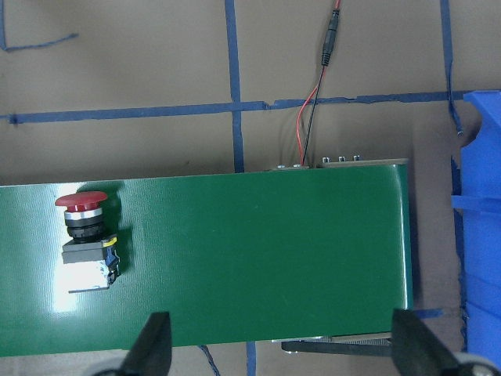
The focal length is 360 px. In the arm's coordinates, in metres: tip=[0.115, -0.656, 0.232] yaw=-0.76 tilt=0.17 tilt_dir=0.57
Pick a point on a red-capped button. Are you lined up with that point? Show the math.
Red-capped button: at (82, 201)
Spot straight below the gripper: (258, 262)
Gap right in the image ≈ -0.147 m
Gap up in the image ≈ 0.057 m
Image right, in the arm's axes = (cos(yaw), sin(yaw)) = (cos(-0.76), sin(-0.76)) = (0.725, -0.689)
Image up, in the arm's axes = (-sin(yaw), cos(yaw)) = (0.689, 0.725)
Move = gap right × image right + gap up × image up = -0.147 × (0.725, -0.689) + 0.057 × (0.689, 0.725) = (-0.067, 0.143) m
Goal = tip + move = (0.115, -0.656) + (-0.067, 0.143) = (0.048, -0.513) m
Length of the move = √((-0.067)² + 0.143²) = 0.158 m
Lined up (within 0.02 m)? 0.158 ≥ 0.02, so no
